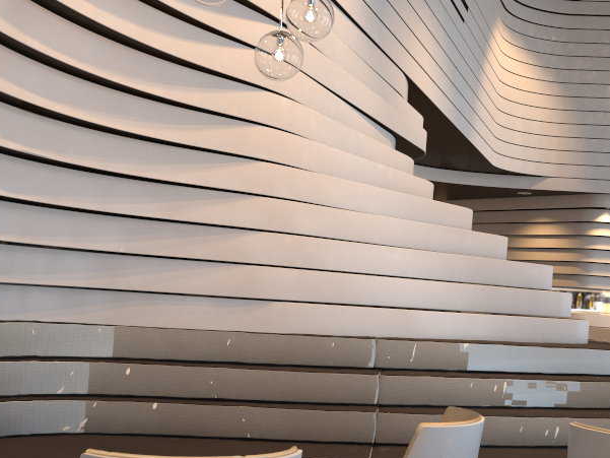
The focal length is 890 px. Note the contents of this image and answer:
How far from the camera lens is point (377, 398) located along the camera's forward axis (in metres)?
4.72

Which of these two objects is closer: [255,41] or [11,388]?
[11,388]

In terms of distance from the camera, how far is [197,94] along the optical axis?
4.34 metres

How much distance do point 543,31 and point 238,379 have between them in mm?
9063

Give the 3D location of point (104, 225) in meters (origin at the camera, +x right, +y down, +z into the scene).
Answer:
(-0.96, -0.01, 4.26)

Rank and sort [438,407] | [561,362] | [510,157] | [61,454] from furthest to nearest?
1. [510,157]
2. [561,362]
3. [438,407]
4. [61,454]

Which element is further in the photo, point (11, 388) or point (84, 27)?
point (11, 388)

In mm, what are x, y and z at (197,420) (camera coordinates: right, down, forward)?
(-531, 946, 4347)

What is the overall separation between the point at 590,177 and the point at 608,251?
46.9 inches

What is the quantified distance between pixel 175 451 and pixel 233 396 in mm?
563

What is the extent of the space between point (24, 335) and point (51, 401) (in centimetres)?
34

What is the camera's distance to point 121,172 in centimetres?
416

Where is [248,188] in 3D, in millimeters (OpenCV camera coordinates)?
(-292, -205, 4615)

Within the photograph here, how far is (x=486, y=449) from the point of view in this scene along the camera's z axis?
15.3ft

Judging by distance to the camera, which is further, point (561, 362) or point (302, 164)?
point (561, 362)

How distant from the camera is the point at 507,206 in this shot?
13.3 meters

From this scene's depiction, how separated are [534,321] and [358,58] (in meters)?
2.05

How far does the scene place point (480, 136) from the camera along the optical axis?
34.3ft

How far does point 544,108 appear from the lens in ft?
39.9

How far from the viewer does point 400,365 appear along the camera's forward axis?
4957 mm

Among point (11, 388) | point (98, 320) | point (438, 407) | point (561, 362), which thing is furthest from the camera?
point (561, 362)

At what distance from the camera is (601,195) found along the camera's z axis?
12.2 m

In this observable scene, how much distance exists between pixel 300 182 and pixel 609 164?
27.0 ft
